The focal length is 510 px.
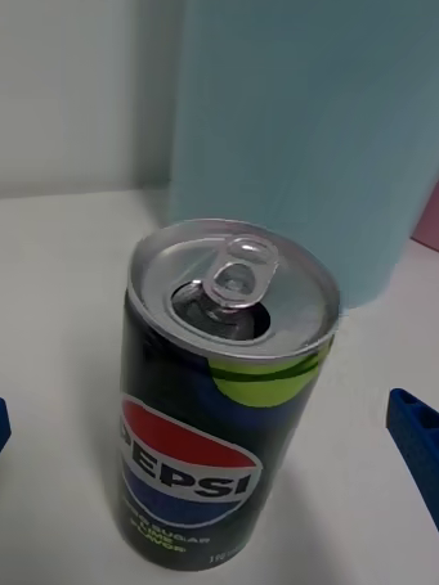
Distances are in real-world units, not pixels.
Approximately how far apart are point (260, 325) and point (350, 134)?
0.13m

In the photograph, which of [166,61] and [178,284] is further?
[166,61]

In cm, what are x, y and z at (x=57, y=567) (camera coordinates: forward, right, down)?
(16.2, -5.1, 8.7)

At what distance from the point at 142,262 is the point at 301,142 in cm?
12.5

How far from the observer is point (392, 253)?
27.6cm

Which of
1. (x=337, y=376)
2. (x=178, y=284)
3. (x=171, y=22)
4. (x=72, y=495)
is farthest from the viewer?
(x=171, y=22)

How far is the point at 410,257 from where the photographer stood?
0.34 metres

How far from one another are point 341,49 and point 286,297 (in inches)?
4.85

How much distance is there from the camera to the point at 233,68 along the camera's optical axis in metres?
0.21

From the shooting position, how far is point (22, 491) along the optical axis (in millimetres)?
179

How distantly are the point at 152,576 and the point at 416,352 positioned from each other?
0.17 meters

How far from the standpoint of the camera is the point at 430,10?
184mm

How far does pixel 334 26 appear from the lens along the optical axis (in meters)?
0.19

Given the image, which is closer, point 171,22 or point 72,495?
point 72,495

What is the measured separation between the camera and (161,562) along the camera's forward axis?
0.16 meters

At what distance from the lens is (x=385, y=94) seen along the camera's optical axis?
0.671ft

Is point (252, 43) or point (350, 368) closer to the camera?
point (252, 43)

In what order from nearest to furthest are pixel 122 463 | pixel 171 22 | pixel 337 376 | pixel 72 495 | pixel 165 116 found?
pixel 122 463, pixel 72 495, pixel 337 376, pixel 171 22, pixel 165 116

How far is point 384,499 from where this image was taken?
0.650 feet

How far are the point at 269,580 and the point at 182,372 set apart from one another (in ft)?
0.33

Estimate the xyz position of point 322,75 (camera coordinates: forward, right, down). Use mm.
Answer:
(201, 42, -88)

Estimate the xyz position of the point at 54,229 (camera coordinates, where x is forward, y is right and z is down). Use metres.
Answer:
(0.304, -0.101, -0.039)
